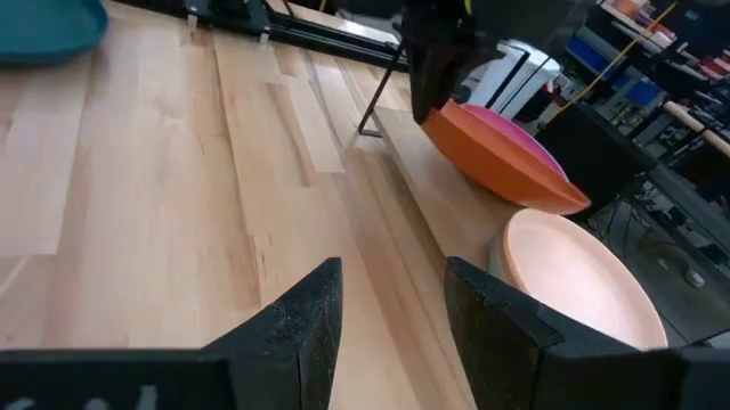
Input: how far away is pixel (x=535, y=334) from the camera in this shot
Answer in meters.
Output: Somewhere near 0.062 m.
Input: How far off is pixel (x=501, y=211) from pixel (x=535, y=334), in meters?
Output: They're about 0.416 m apart.
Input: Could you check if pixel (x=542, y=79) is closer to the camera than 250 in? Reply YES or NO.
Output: YES
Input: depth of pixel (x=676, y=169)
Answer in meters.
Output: It's 2.301 m away.
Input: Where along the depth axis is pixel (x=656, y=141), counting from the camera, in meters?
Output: Looks like 2.416 m.
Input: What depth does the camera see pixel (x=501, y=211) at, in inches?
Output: 17.8 in from the camera.
